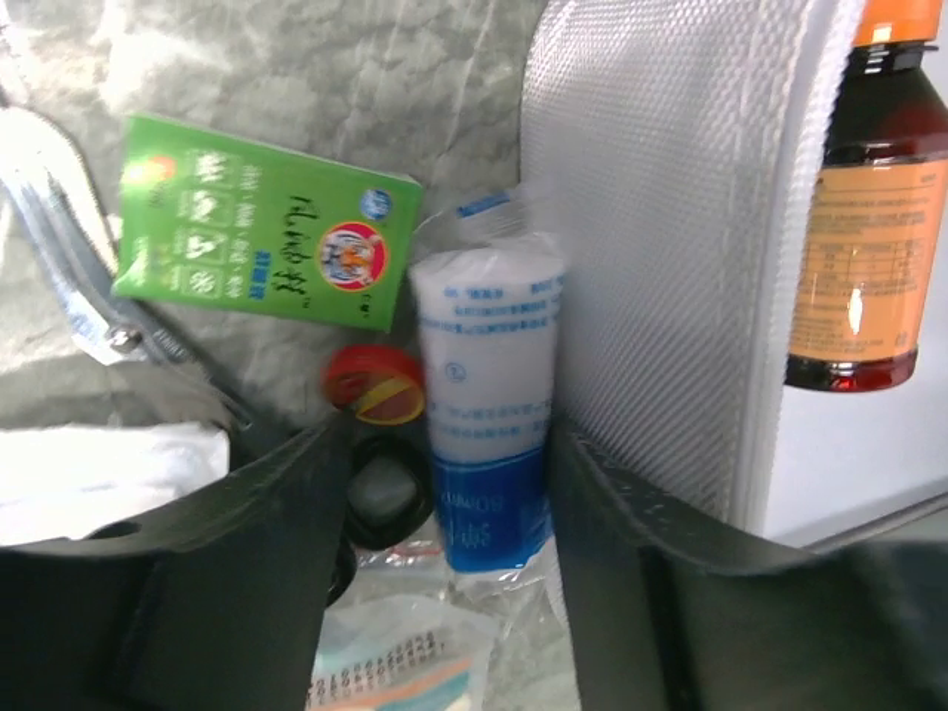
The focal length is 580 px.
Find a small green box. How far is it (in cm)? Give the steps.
Position in the image: (239, 225)
Opposite edges: (121, 204), (409, 243)
Size in the image = √((409 - 121)² + (243 - 204)²) = 291 px
True size ≈ 5.6 cm
Depth = focal length × true size / size in the image = 580 × 5.6 / 291 = 11.2 cm
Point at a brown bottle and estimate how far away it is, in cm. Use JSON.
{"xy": [883, 177], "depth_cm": 13.0}
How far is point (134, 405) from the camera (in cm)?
13.4
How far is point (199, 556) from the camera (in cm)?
6.7
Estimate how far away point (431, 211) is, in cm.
14.5
